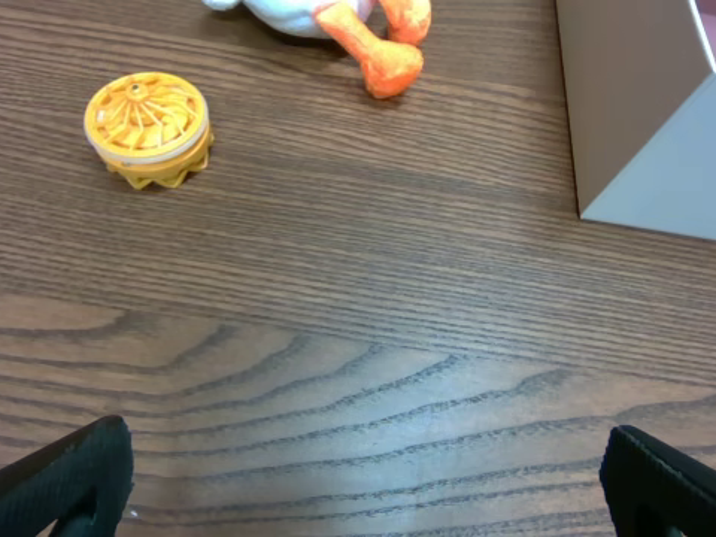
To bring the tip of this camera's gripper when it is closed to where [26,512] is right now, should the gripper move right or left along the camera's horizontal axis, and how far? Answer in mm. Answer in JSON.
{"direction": "left", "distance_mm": 48}

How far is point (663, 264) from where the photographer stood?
0.23m

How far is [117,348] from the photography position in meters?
0.19

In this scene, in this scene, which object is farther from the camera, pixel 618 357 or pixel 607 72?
pixel 607 72

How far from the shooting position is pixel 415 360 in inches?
7.78

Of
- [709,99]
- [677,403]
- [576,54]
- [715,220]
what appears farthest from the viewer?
[576,54]

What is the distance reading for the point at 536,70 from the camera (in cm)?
28.3

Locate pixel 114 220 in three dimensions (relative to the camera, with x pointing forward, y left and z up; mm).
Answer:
(213, 106, 21)

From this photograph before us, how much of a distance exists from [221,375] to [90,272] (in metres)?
0.07

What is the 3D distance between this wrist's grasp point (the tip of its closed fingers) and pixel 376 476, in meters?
0.09

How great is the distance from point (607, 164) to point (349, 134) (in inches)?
4.90

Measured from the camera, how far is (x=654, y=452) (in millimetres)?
78

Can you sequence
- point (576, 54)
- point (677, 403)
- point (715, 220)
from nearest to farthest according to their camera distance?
1. point (677, 403)
2. point (715, 220)
3. point (576, 54)

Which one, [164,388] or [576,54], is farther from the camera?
[576,54]

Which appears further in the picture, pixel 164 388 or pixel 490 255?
pixel 490 255

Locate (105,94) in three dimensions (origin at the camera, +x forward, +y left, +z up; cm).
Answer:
(21.0, 10.9, 7.5)

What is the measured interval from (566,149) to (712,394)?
13.7 cm

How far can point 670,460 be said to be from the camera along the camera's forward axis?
75mm

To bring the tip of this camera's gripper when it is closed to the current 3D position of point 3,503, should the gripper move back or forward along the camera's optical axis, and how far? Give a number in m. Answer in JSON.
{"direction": "back", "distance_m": 0.031}

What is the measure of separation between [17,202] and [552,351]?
9.48 inches

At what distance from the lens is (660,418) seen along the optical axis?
0.20 metres

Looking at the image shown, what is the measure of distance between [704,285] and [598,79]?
11.4cm

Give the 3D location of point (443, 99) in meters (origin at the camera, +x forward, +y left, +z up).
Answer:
(0.266, -0.047, 0.093)

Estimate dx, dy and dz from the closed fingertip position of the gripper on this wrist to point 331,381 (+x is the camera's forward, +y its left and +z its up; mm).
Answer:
(95, 12, -10)

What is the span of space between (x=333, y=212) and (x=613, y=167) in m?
0.13

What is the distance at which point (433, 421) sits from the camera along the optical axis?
0.613 ft

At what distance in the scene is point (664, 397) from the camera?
200 millimetres
